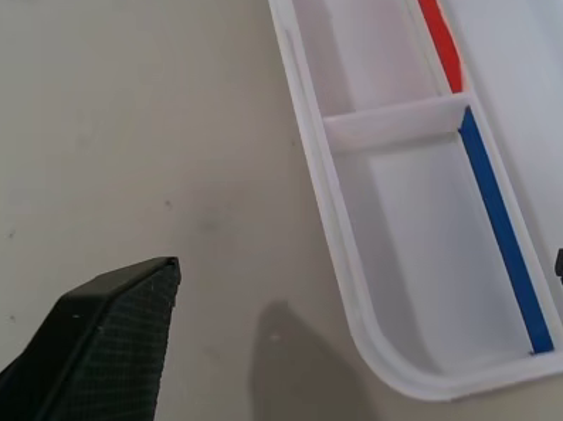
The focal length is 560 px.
Which one's nearer, pixel [331, 67] or pixel [308, 365]?
pixel [308, 365]
Is pixel [152, 308] less than 2 inches away from where the picture was taken?
no
Straight-line distance, pixel [152, 308] to pixel [331, 67]? (Unit: inches) Just the number.
3.6
What is the direct line distance between pixel [308, 365] and pixel [419, 105]? (Unit: inches) Just the number.
2.7
In this photo, does pixel [419, 105] lie less than 4 inches from the point the shot was taken from?
no
